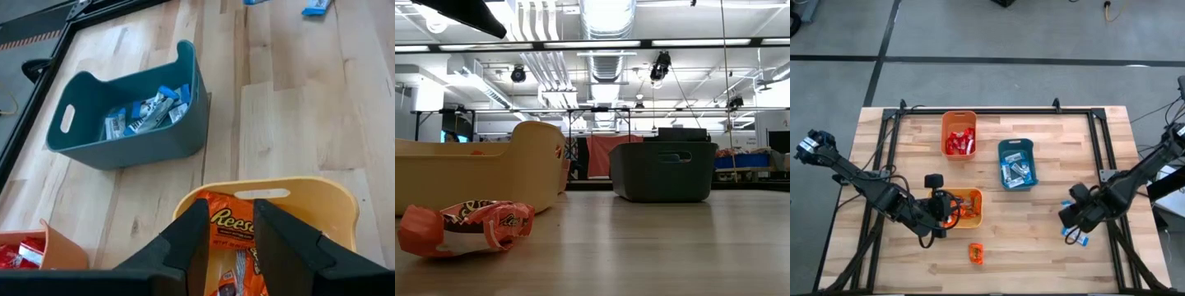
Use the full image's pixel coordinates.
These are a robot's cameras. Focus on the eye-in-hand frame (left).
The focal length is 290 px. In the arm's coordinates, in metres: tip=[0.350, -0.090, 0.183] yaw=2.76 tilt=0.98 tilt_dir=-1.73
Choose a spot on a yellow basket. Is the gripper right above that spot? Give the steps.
Yellow basket: pixel (308, 198)
Where the gripper would land: (280, 291)
Error right in the picture: about 0.036 m
Error up in the picture: about 0.061 m
Picture right, in the arm's axes = (cos(yaw), sin(yaw)) = (cos(2.76), sin(2.76)) = (-0.928, 0.372)
Picture up, in the arm's axes = (-sin(yaw), cos(yaw)) = (-0.372, -0.928)
Move = error right * picture right + error up * picture up = 0.036 * (-0.928, 0.372) + 0.061 * (-0.372, -0.928) = (-0.056, -0.043) m
Target = tip + move = (0.350, -0.090) + (-0.056, -0.043) = (0.294, -0.133) m
Distance to move = sqrt((-0.056)^2 + (-0.043)^2) = 0.071 m
Lined up (within 0.02 m)? 0.071 >= 0.02, so no
